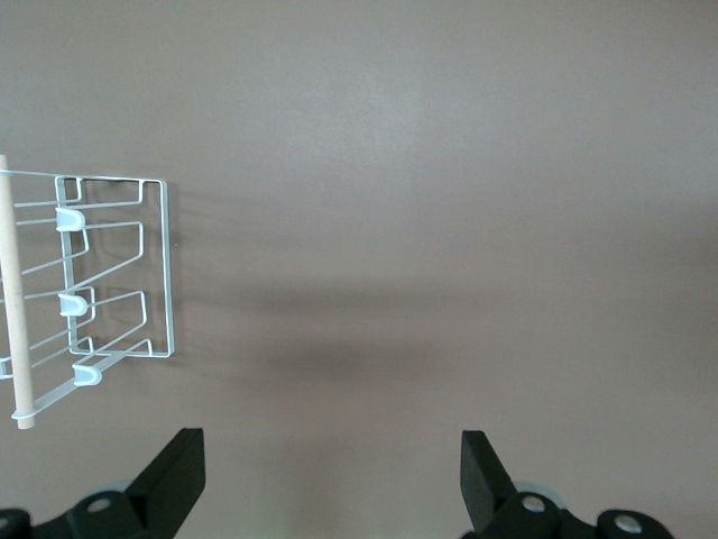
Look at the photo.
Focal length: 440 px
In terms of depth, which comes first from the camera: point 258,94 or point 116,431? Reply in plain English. Of point 258,94 and point 116,431, the camera is closer to point 258,94.
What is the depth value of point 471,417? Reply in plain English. Point 471,417 sits 58.7 centimetres from the camera.
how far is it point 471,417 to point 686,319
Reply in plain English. The straight-line distance between point 471,417 and point 686,319 is 30.3 centimetres.
